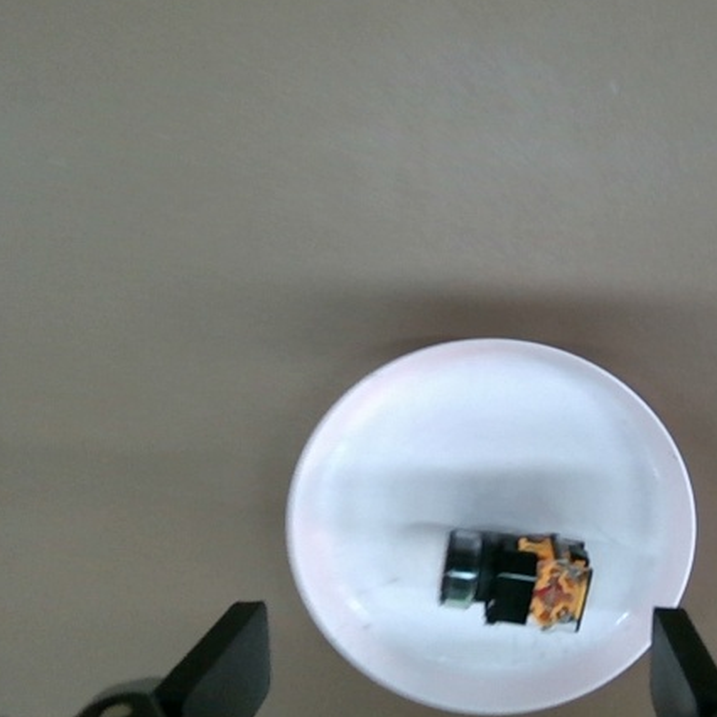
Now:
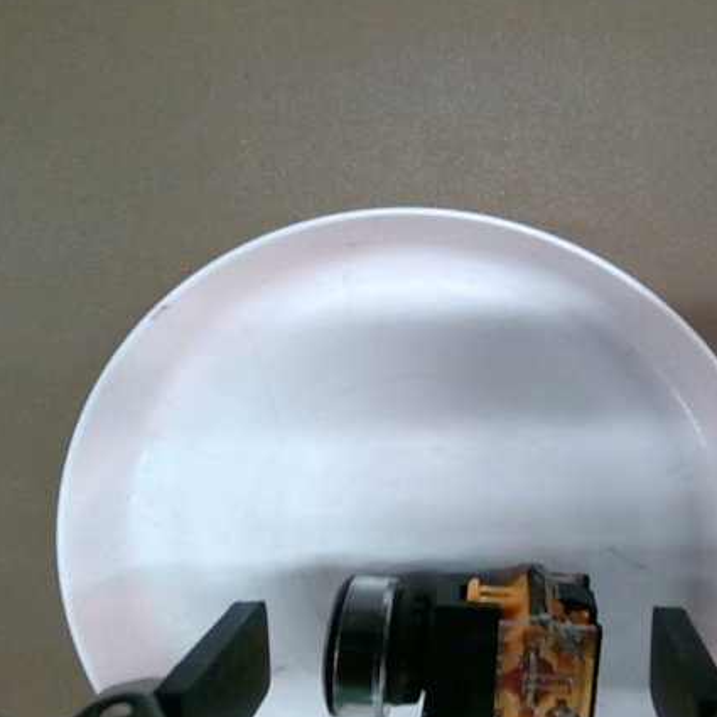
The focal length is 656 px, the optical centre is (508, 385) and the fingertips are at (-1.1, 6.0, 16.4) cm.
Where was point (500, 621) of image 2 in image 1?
[538, 562]
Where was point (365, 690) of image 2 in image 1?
[464, 593]
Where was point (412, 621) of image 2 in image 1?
[490, 558]
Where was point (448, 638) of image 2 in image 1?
[510, 568]
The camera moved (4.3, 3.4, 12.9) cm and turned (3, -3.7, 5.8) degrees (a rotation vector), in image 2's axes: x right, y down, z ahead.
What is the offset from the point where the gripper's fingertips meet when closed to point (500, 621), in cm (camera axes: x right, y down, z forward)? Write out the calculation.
In image 1: (538, 562)
Lens distortion: small
Without the rotation = (538, 562) rotated by (-3, 3.7, -5.8) degrees = (601, 594)
Shift in x = 601 - 500 = 101 px
Pixels from centre = 601 - 508 = 93 px
Depth = (focal length · move right - pixels from centre · move ahead) / shift = (656 · 4.3 - 93 · 12.9) / 101 = (2820.8 - 1199.7) / 101 = 1621.1 / 101 = 16.1 cm
Right of the camera = (x - centre x) · depth / focal length = (500 - 508) · 16.1 / 656 = -0.2 cm
Down from the camera = (y - centre y) · depth / focal length = (621 - 385) · 16.1 / 656 = 5.8 cm
From the fingertips = (right, down, depth) - fingertips = (-0.2, 5.8, 16.1) - (-1.1, 6.0, 16.4) = (0.9, -0.2, -0.3) cm
Between the fingers? yes
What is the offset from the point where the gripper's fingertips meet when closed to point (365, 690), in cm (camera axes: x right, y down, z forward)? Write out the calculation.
In image 1: (464, 593)
Lens distortion: small
Without the rotation = (464, 593) rotated by (-3, 3.7, -5.8) degrees = (529, 632)
Shift in x = 529 - 365 = 164 px
Pixels from centre = 529 - 508 = 21 px
Depth = (focal length · move right - pixels from centre · move ahead) / shift = (656 · 4.3 - 21 · 12.9) / 164 = (2820.8 - 270.9) / 164 = 2549.9 / 164 = 15.5 cm
Right of the camera = (x - centre x) · depth / focal length = (365 - 508) · 15.5 / 656 = -3.4 cm
Down from the camera = (y - centre y) · depth / focal length = (690 - 385) · 15.5 / 656 = 7.2 cm
From the fingertips = (right, down, depth) - fingertips = (-3.4, 7.2, 15.5) - (-1.1, 6.0, 16.4) = (-2.3, 1.2, -0.9) cm
Between the fingers? maybe
